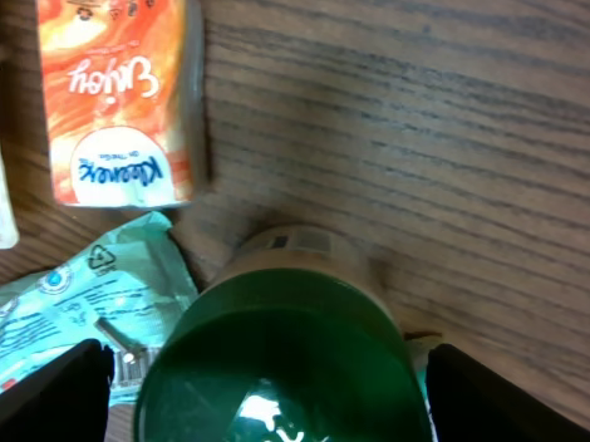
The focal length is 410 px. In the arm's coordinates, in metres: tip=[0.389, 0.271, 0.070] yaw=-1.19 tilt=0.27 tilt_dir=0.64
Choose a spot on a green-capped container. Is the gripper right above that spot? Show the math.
Green-capped container: pixel (283, 368)
Where the gripper would land: (276, 363)
Error right in the image ≈ 0.002 m
Error up in the image ≈ 0.008 m
Image right, in the arm's axes = (cos(yaw), sin(yaw)) = (cos(-1.19), sin(-1.19)) = (0.372, -0.928)
Image up, in the arm's axes = (-sin(yaw), cos(yaw)) = (0.928, 0.372)
Move = error right × image right + error up × image up = 0.002 × (0.372, -0.928) + 0.008 × (0.928, 0.372) = (0.008, 0.001) m
Goal = tip + move = (0.389, 0.271) + (0.008, 0.001) = (0.397, 0.272) m
Distance to move = √(0.008² + 0.001²) = 0.008 m
Lined up (within 0.02 m)? 0.008 < 0.02, so yes
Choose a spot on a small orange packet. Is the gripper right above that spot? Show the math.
Small orange packet: pixel (121, 35)
Where the gripper would land: (276, 363)
Error right in the image ≈ -0.055 m
Error up in the image ≈ 0.085 m
Image right, in the arm's axes = (cos(yaw), sin(yaw)) = (cos(-1.19), sin(-1.19)) = (0.372, -0.928)
Image up, in the arm's axes = (-sin(yaw), cos(yaw)) = (0.928, 0.372)
Move = error right × image right + error up × image up = -0.055 × (0.372, -0.928) + 0.085 × (0.928, 0.372) = (0.058, 0.083) m
Goal = tip + move = (0.389, 0.271) + (0.058, 0.083) = (0.447, 0.354) m
Distance to move = √(0.058² + 0.083²) = 0.101 m
Lined up (within 0.02 m)? 0.101 ≥ 0.02, so no
